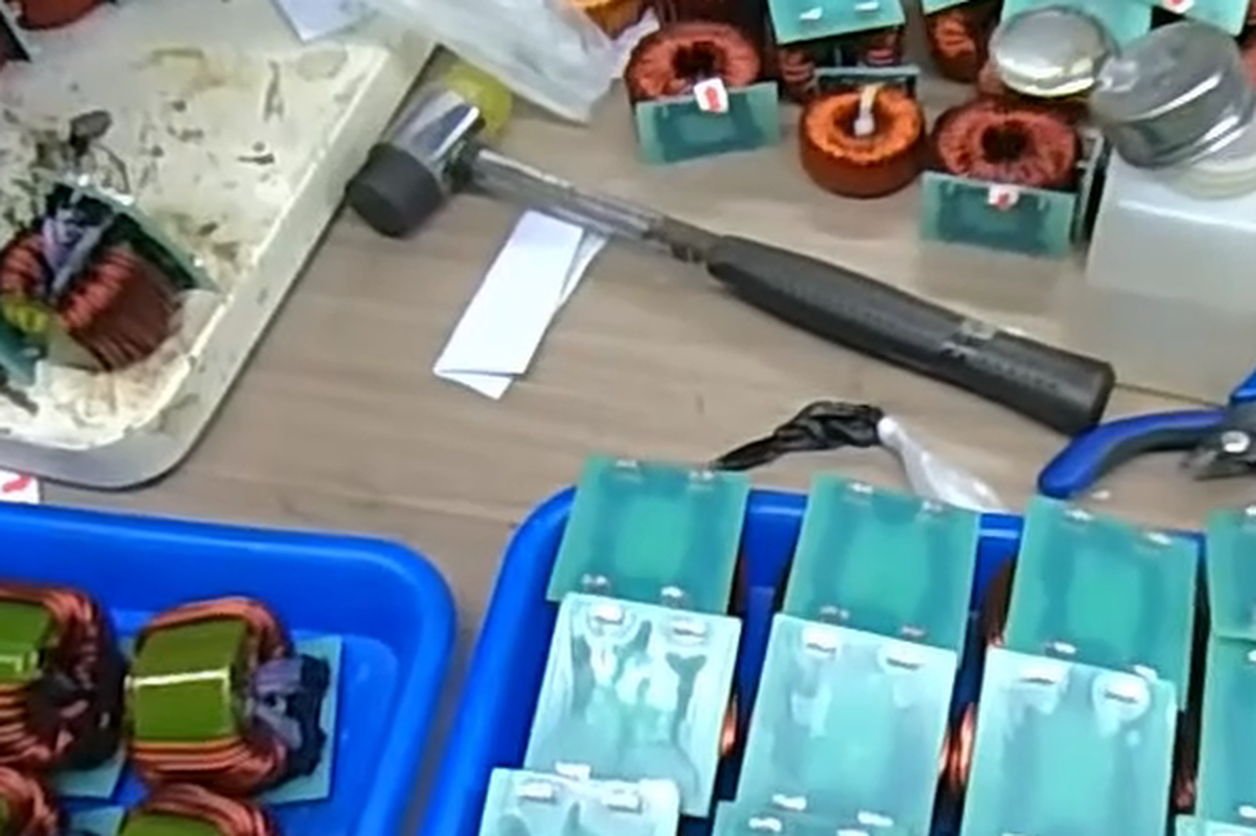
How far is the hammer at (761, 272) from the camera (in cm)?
46.1
